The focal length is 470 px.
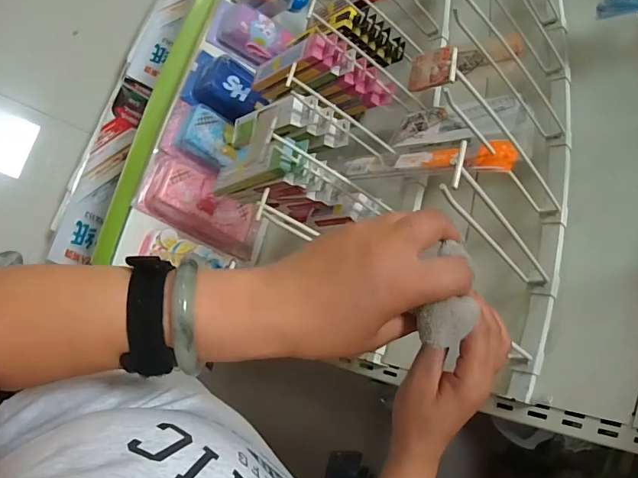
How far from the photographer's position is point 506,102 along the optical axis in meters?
0.587

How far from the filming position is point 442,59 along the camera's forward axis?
68.9 centimetres

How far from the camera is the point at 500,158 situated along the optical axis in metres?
0.476

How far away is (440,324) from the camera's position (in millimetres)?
281

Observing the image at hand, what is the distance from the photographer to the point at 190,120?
86.4 cm

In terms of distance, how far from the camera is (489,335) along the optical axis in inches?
13.65

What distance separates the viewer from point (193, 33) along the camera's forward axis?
928 mm

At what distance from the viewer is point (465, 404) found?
1.081 ft

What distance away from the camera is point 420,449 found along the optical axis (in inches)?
13.26
